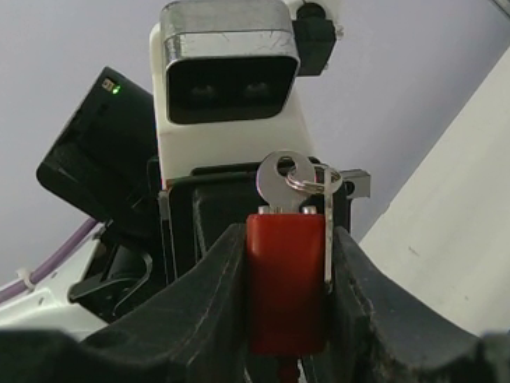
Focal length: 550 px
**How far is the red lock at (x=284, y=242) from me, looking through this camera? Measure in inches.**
4.7 inches.

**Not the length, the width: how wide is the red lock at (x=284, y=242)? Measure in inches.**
0.6 inches.

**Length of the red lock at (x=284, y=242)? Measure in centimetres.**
3.0 centimetres.

